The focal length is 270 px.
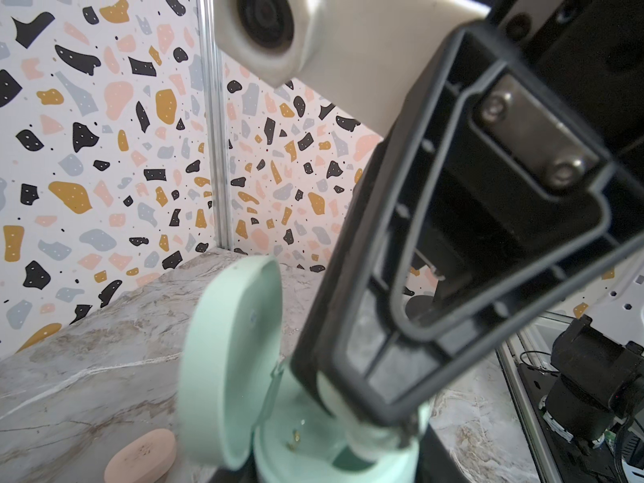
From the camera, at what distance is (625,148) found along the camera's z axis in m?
0.060

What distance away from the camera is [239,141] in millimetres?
736

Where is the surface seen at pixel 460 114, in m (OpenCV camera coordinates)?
(0.034, -0.029, 0.066)

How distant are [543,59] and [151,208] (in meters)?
0.683

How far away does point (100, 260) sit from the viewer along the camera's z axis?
522 millimetres

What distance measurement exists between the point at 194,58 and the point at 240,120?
0.476 ft

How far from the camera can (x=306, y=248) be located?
775 mm

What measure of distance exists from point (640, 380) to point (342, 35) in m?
0.439

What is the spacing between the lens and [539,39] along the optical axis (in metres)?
0.070

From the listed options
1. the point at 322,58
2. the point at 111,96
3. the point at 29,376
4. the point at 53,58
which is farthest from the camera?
the point at 111,96

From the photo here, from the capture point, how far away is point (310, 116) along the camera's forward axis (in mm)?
666

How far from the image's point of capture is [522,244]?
7.0 cm

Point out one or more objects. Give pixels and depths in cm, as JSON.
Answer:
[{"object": "mint green charging case", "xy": [276, 452], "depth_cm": 6.1}, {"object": "shut pink case", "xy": [140, 456], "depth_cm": 26.6}]

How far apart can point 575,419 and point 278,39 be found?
488 millimetres

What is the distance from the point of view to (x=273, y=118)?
27.26 inches

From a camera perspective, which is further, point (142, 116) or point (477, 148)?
point (142, 116)

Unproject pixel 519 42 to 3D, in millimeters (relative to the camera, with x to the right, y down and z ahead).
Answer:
(54, -50, 72)

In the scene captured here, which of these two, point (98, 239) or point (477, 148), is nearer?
point (477, 148)
